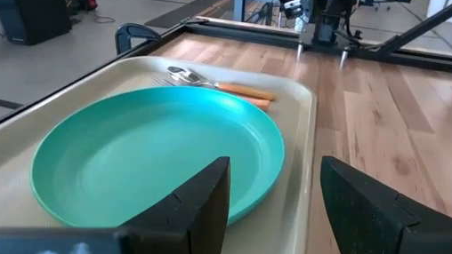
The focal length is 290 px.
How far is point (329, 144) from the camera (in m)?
0.39
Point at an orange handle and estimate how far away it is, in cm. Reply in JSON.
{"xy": [246, 91], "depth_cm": 48.0}
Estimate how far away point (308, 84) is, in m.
0.55
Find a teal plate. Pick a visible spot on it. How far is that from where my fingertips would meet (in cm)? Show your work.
Where the fingertips would meet: at (279, 171), depth ~ 11.0 cm
Teal plate: at (131, 146), depth ~ 34.2 cm
Forward = object depth - fingertip depth = 34.2 - 11.0 = 23.2 cm
Right of the fingertips ~ -15.5 cm
Down from the fingertips ~ 1.1 cm
Straight-line distance = sqrt(forward**2 + right**2 + down**2) = sqrt(23.2**2 + (-15.5)**2 + 1.1**2) = 27.9 cm
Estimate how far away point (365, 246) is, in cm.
7.3
